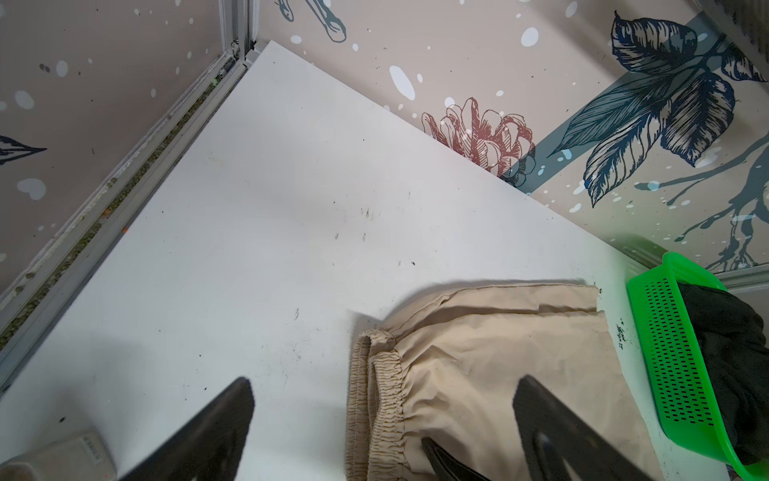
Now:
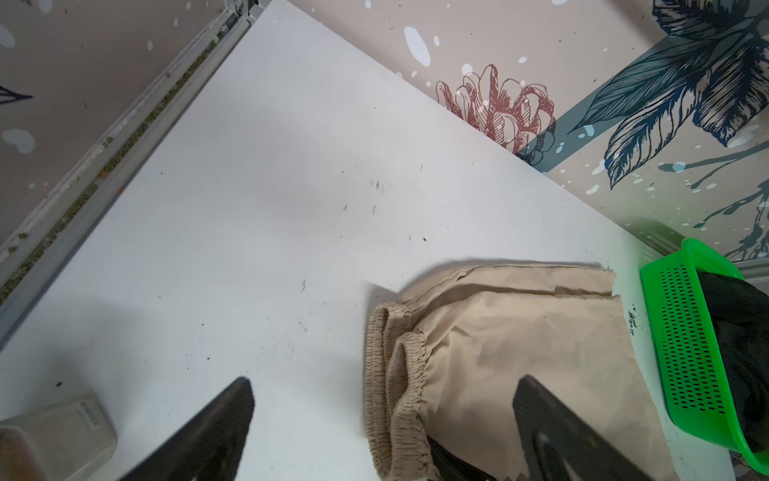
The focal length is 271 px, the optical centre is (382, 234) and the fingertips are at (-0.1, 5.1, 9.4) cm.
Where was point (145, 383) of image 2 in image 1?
[144, 415]
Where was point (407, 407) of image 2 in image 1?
[386, 427]
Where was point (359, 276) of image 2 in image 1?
[347, 305]
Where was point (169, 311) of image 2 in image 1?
[167, 343]
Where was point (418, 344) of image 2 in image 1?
[391, 362]
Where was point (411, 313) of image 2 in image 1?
[394, 339]
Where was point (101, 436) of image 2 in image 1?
[103, 469]
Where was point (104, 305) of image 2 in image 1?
[106, 340]
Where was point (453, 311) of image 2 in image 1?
[432, 331]
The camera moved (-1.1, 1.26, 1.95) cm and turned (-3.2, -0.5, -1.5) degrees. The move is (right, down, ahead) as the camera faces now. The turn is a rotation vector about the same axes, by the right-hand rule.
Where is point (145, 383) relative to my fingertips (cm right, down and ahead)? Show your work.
In image 1: (144, 415)
Lens distortion: small
With the camera's turn undone = (144, 415) rotated by (3.2, 0.5, 1.5) degrees = (152, 387)
Parallax in x = 152 - 145 = 7 px, too small to triangulate
Depth by eye ≈ 22.3 cm
Right of the camera ≈ -19.6 cm
Down from the camera ≈ 11.5 cm
From the fingertips = (right, down, depth) - fingertips = (-19.6, 11.5, 22.3) - (-0.1, 5.1, 9.4) = (-19.5, 6.4, 12.9) cm
Between the fingers? no
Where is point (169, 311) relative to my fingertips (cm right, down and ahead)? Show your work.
In image 1: (167, 343)
Lens distortion: small
With the camera's turn undone = (167, 343) rotated by (3.2, 0.5, 1.5) degrees = (173, 320)
Parallax in y = 320 - 311 = 9 px, too small to triangulate
Depth by eye ≈ 24.4 cm
Right of the camera ≈ -19.3 cm
Down from the camera ≈ 6.5 cm
From the fingertips = (right, down, depth) - fingertips = (-19.3, 6.5, 24.4) - (-0.1, 5.1, 9.4) = (-19.2, 1.4, 15.0) cm
Between the fingers? no
